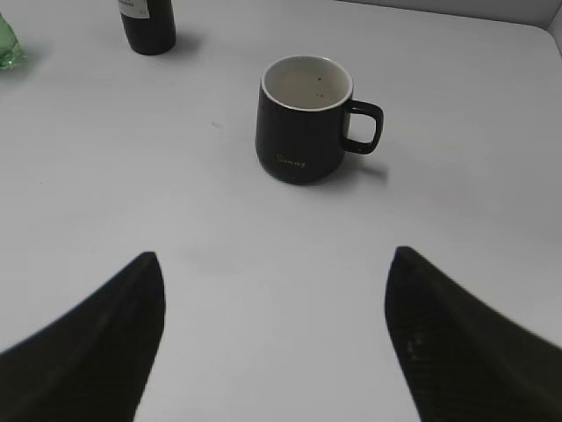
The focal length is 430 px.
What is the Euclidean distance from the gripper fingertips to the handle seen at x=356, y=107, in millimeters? Approximately 273 mm.
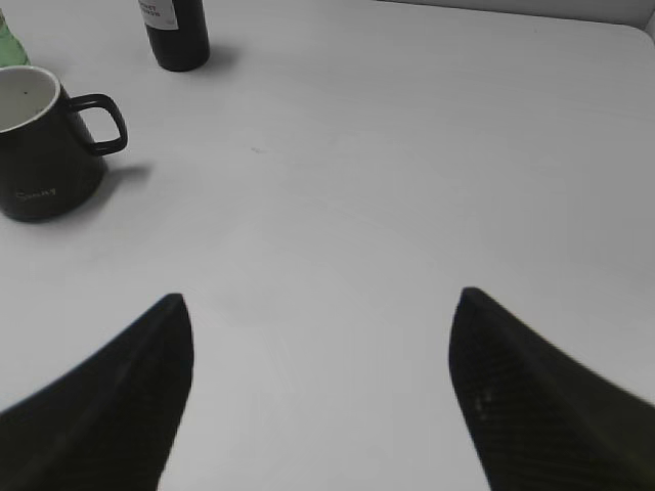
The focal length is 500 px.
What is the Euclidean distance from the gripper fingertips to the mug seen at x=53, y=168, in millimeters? Approximately 325 mm.
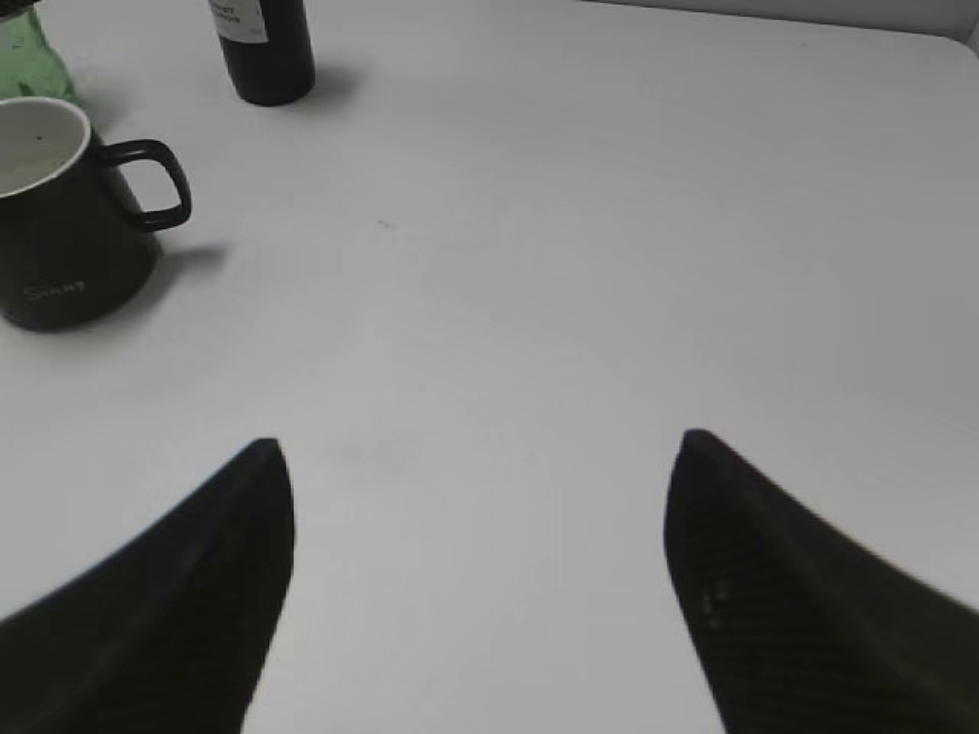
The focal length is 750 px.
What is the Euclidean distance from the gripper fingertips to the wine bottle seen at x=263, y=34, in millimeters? Approximately 447 mm.
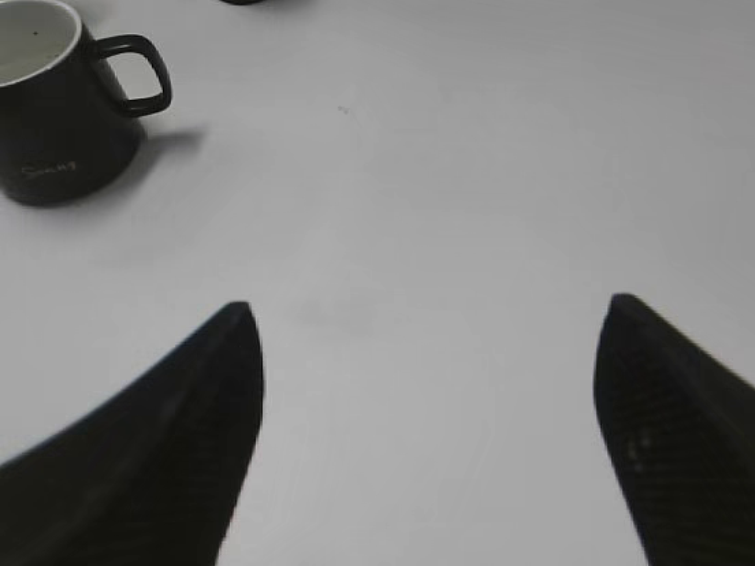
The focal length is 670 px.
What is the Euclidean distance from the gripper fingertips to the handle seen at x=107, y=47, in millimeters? Approximately 335 mm.
